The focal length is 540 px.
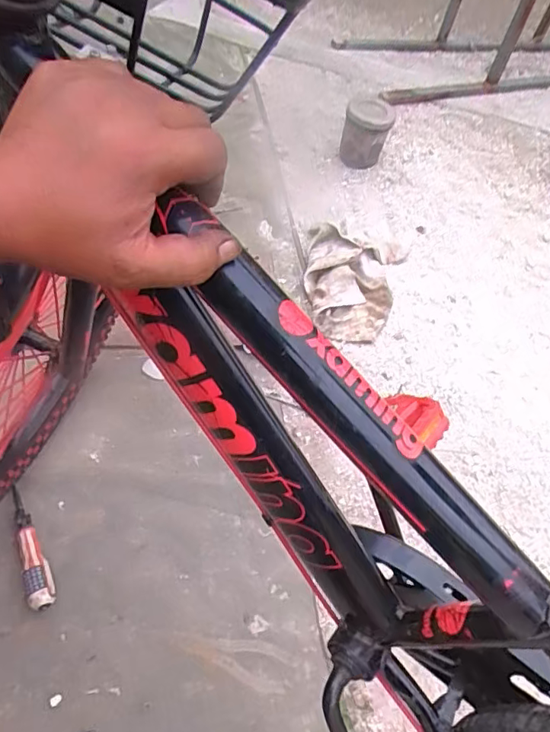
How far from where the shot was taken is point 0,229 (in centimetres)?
25.7

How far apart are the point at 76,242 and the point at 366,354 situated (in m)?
0.780

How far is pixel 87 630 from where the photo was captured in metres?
0.688

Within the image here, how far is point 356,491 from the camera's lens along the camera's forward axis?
2.801 ft

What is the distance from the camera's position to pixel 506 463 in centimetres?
89.6

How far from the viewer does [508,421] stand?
942mm

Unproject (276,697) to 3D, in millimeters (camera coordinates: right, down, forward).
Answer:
(2, 412, 668)

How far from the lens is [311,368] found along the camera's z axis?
0.292m

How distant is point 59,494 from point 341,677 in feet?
1.673

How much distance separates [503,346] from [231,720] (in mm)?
777

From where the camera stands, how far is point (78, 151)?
24.8 cm

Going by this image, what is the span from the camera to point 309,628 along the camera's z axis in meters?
0.722

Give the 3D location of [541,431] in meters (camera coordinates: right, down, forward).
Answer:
(0.462, 0.113, 0.932)

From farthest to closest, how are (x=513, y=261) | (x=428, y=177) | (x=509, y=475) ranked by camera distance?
(x=428, y=177) → (x=513, y=261) → (x=509, y=475)

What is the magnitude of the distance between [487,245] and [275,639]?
0.911m

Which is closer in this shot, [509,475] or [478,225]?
[509,475]

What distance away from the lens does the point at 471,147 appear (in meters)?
1.338

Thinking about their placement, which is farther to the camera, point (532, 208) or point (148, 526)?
point (532, 208)

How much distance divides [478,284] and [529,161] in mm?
455

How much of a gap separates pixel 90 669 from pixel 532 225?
1.208m

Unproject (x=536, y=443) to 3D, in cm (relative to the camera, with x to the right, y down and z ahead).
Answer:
(44.7, 13.2, 91.7)

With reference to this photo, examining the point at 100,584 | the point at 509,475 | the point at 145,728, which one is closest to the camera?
the point at 145,728

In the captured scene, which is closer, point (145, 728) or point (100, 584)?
point (145, 728)
